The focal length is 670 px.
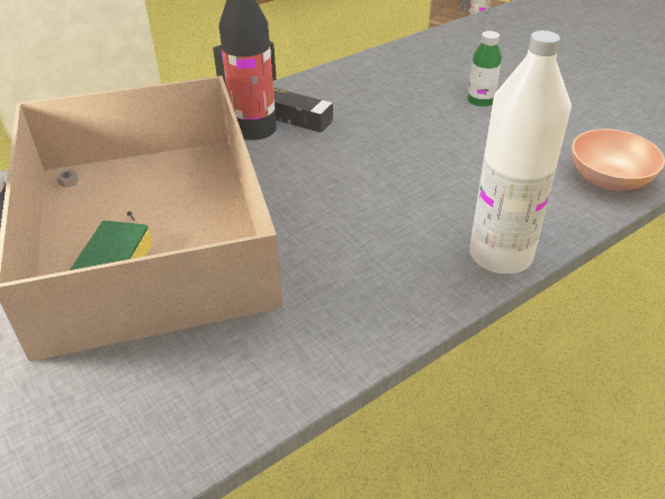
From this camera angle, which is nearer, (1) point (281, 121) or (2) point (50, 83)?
(1) point (281, 121)

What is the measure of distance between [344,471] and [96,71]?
1.929 meters

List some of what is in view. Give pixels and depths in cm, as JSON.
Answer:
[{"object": "bowl", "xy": [617, 159], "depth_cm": 107.4}, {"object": "bottle", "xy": [520, 160], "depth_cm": 77.5}]

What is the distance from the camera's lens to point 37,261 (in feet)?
2.994

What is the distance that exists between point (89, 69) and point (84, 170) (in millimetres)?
1826

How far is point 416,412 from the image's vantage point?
1.738 metres

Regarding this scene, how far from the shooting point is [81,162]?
1087 mm

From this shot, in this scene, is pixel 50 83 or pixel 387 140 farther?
pixel 50 83

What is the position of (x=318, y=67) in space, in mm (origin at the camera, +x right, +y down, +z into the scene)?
(-26, -362, 1342)

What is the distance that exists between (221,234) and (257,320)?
0.173 meters

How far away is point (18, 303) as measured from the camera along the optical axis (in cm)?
73.6

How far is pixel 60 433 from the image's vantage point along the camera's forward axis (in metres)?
0.722

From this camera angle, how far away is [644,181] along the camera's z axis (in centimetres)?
97.9

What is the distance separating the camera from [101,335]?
79.9cm

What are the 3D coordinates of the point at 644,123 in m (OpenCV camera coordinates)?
(0.551, -0.223, 1.174)

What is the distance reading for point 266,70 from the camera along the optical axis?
3.531 feet

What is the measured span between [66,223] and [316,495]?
0.918 m
